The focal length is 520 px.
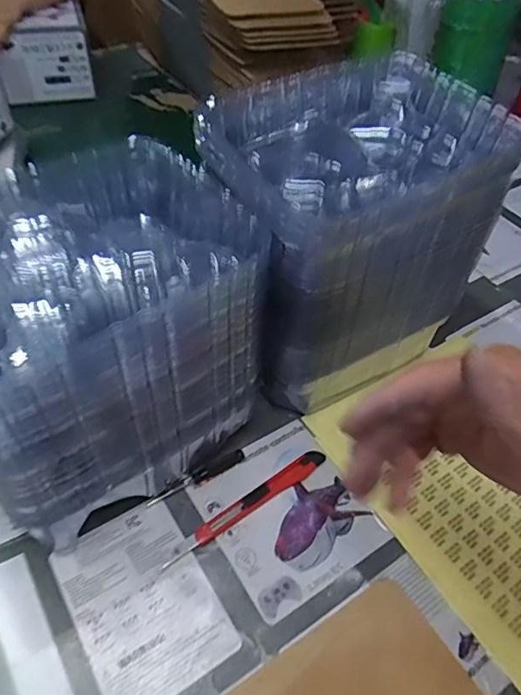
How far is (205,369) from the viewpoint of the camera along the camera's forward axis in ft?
1.133

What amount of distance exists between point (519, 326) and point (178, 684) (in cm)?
47.9

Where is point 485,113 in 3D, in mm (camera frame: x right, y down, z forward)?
(171, -178, 395)

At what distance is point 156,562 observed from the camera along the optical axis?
1.266 feet

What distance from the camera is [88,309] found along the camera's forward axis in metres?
0.295

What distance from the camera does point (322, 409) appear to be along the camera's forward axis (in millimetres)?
476

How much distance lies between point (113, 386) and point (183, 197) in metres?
0.167

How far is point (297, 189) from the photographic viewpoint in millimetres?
351

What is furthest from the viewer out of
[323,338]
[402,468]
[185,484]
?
[185,484]

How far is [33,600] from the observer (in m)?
0.362

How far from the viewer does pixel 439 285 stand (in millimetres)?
436

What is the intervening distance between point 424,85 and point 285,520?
1.220 feet

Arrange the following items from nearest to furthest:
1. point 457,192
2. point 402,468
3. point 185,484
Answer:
1. point 402,468
2. point 457,192
3. point 185,484

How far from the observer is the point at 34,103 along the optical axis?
2.833 feet

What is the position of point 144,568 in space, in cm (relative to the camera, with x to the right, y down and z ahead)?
(-8.5, 16.2, 38.3)

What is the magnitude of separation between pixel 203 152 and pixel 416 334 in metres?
0.247

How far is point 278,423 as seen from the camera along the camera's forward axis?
480 mm

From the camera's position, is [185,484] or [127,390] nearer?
[127,390]

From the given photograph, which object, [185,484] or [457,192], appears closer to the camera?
[457,192]

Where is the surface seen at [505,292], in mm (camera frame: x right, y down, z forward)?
(282, -64, 600)

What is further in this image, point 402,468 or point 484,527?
point 484,527

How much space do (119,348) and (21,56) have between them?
0.765m

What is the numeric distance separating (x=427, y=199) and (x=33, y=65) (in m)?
0.764
